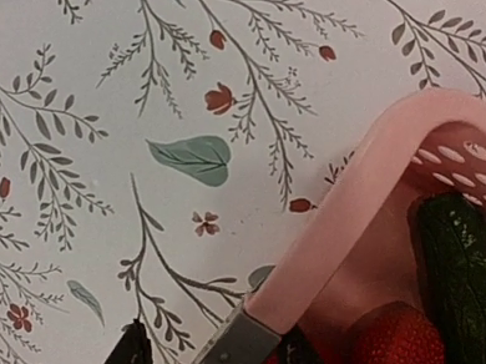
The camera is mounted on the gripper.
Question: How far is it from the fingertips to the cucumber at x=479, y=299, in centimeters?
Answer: 9.5

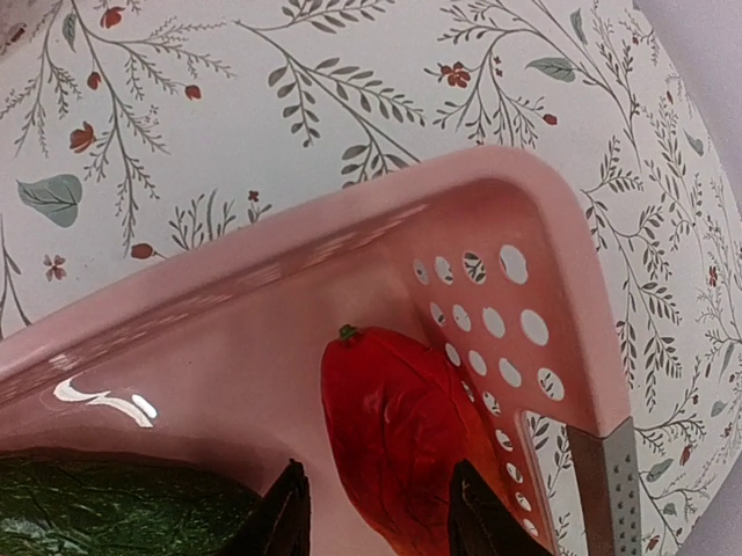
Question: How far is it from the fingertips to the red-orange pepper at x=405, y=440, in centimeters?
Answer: 1.3

